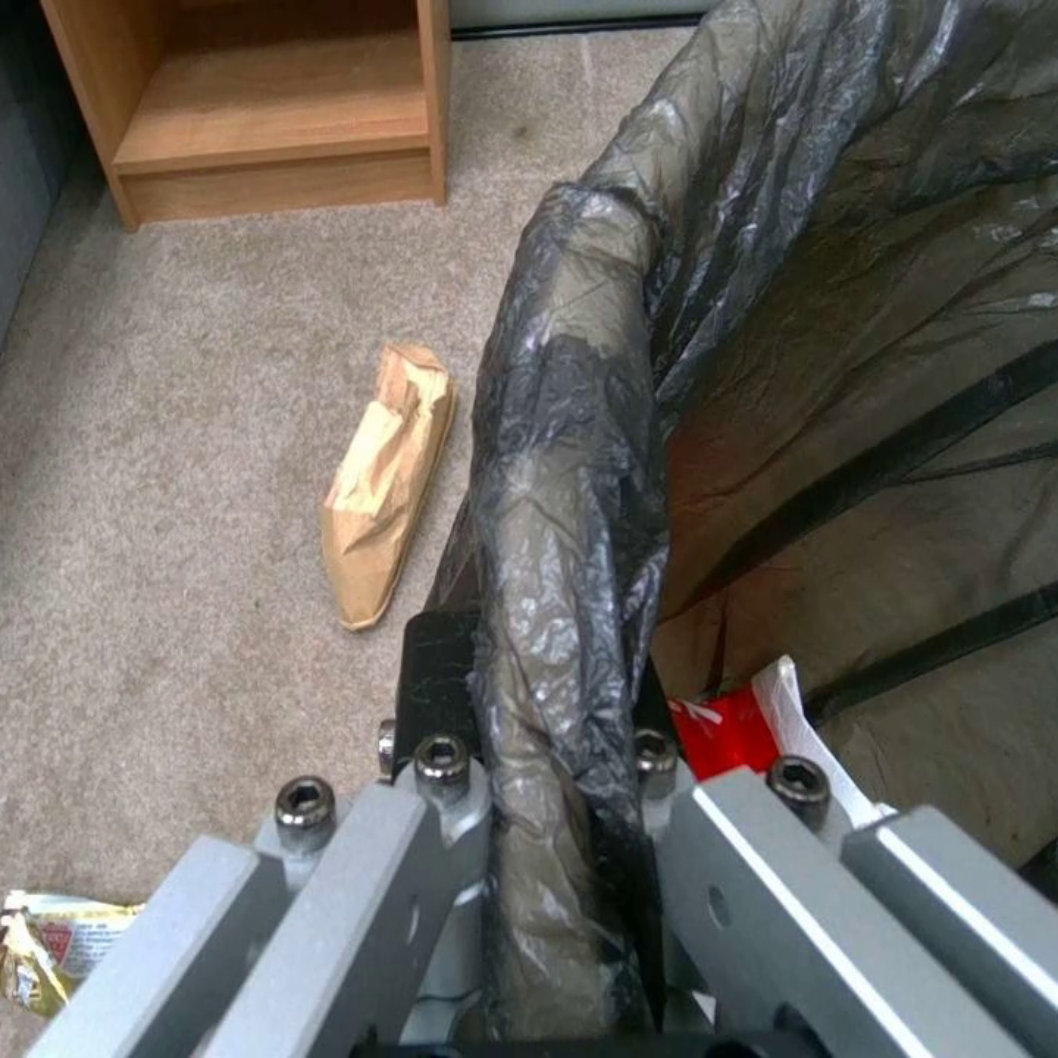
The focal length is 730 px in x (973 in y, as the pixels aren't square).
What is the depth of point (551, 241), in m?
0.148
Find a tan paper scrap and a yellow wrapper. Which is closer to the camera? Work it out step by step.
Tan paper scrap: pixel (387, 479), depth ≈ 57.4 cm
Yellow wrapper: pixel (52, 948), depth ≈ 44.2 cm
Compare the depths: 44.2 < 57.4
Closer: yellow wrapper
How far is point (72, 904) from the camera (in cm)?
47.5
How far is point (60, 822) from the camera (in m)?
0.517
